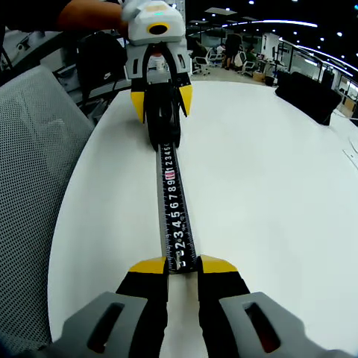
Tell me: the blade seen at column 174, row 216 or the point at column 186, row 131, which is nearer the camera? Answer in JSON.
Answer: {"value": "blade seen at column 174, row 216"}
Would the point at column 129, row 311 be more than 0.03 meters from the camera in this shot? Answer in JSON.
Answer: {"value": true}
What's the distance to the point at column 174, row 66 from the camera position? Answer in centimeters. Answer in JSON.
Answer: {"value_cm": 19}
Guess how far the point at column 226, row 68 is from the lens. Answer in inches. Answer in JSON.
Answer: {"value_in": 153}
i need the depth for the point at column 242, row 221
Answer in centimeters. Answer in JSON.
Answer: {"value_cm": 15}
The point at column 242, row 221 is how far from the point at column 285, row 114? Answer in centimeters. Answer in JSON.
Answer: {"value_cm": 36}
